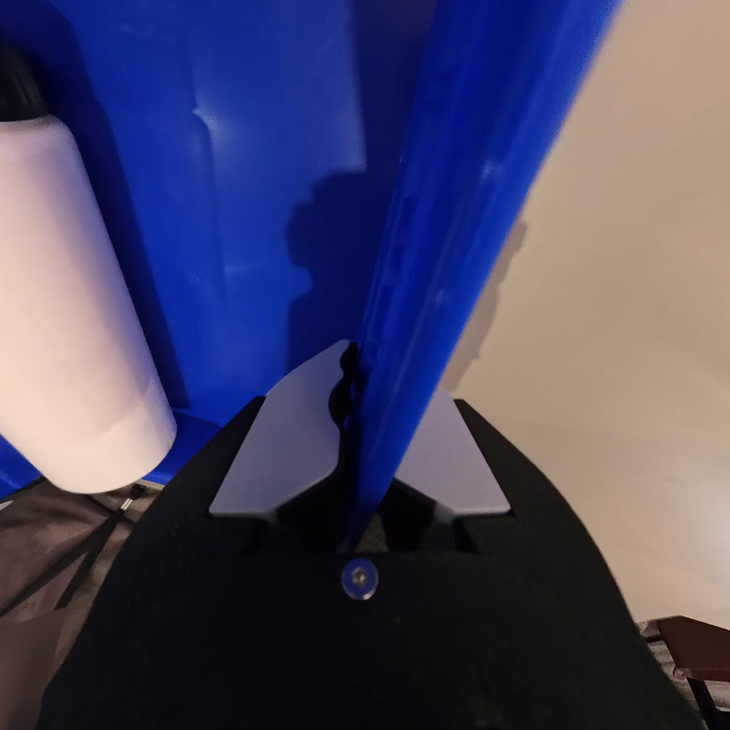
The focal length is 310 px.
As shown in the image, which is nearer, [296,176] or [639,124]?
[639,124]

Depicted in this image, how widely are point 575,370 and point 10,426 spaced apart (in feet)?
0.917

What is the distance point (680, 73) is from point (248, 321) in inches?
7.40

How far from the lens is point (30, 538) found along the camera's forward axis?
0.399 meters

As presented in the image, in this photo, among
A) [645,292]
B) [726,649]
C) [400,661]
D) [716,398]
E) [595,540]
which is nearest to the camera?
[400,661]

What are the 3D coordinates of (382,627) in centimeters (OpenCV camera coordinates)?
(0.3, 3.8, 4.5)

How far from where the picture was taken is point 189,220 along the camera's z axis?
0.143 metres

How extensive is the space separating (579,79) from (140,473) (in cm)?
25.3

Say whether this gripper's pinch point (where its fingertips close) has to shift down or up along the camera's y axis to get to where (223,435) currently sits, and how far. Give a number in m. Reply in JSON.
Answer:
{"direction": "down", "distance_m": 0.025}

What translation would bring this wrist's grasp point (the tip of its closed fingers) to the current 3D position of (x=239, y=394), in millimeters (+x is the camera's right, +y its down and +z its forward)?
(-85, 26, 65)

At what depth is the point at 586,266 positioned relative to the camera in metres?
0.124

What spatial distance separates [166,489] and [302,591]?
4.3 cm

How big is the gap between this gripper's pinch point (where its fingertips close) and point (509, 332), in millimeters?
73

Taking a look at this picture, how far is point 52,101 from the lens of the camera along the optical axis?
0.394 feet

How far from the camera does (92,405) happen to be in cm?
15.6

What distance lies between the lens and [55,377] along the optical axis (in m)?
0.138

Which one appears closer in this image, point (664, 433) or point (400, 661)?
point (400, 661)

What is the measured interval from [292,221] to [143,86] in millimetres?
67

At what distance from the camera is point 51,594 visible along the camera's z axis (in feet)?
1.239

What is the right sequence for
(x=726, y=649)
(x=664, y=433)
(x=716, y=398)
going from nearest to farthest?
1. (x=716, y=398)
2. (x=664, y=433)
3. (x=726, y=649)

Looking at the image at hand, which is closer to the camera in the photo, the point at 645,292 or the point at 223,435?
the point at 223,435

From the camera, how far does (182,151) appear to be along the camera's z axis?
4.96 inches

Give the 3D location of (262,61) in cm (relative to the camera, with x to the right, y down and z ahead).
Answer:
(-3.5, -10.4, 10.5)

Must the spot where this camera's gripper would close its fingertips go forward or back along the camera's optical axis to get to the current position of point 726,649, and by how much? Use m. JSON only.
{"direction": "forward", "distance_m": 1.665}

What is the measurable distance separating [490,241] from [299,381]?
0.250 ft

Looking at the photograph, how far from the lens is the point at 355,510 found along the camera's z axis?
0.080 meters

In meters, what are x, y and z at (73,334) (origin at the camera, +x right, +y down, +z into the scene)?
(-0.127, -0.013, 0.133)
